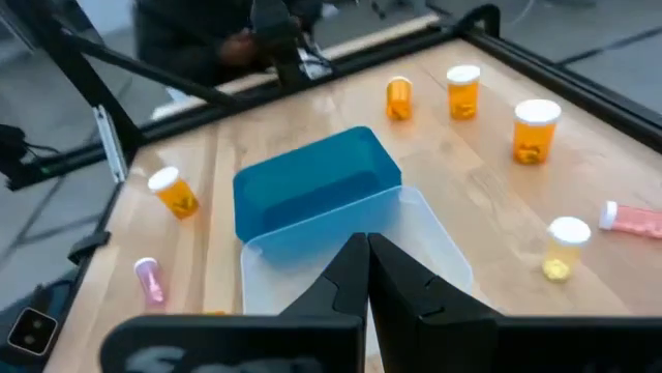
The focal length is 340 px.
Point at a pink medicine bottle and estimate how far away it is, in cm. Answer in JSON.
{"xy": [635, 221], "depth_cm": 29.7}
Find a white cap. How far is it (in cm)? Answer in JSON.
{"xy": [536, 112], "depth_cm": 36.8}
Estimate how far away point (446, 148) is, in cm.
46.1
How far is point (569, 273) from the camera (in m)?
0.29
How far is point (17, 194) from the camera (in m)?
2.58
